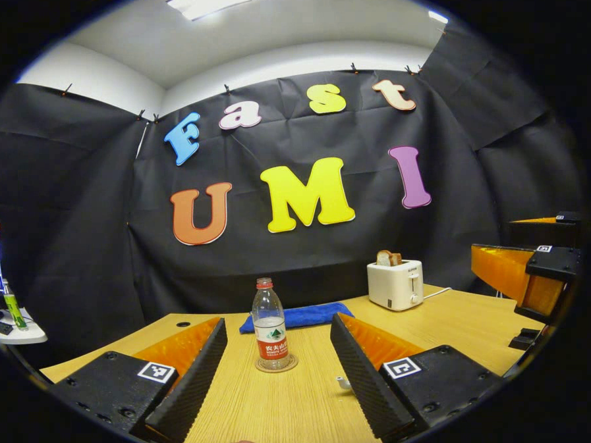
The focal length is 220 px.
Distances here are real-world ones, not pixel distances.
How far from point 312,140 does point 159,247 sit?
0.83 metres

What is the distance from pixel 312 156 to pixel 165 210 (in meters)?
0.69

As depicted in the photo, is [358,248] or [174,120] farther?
[174,120]

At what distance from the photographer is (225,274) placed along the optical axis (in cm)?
72.1

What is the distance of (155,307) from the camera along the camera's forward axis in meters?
0.72

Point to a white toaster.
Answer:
[394,284]

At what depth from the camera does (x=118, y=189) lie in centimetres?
73.0

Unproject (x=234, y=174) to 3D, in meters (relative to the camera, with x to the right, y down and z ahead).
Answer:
(-0.255, -0.230, 0.842)

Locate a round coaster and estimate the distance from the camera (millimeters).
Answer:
(277, 367), 302 millimeters

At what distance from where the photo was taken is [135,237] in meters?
0.76

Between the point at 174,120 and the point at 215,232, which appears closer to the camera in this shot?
the point at 215,232

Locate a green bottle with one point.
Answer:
(14,311)

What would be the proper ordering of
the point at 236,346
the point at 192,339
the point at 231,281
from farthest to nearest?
the point at 231,281
the point at 236,346
the point at 192,339

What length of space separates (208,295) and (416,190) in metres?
0.97

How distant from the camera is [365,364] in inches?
2.92

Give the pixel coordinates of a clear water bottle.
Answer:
(269, 326)

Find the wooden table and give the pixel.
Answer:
(281, 412)

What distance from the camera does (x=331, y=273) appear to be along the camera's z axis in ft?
2.35

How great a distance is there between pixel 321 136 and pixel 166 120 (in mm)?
952

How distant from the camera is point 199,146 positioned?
0.90 m

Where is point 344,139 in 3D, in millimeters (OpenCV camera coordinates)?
(217, -400, 830)

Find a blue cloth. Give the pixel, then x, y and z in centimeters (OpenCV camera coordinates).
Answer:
[298,315], at (1.2, 32.5, 58.4)

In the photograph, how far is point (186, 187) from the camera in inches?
33.10
